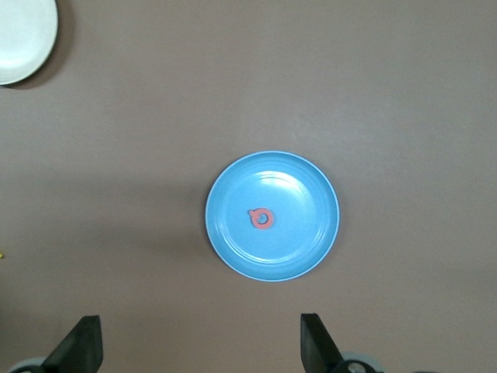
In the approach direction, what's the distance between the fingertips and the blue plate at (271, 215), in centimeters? 35.6 cm
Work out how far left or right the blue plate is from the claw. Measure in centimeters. 8.7 cm to the right
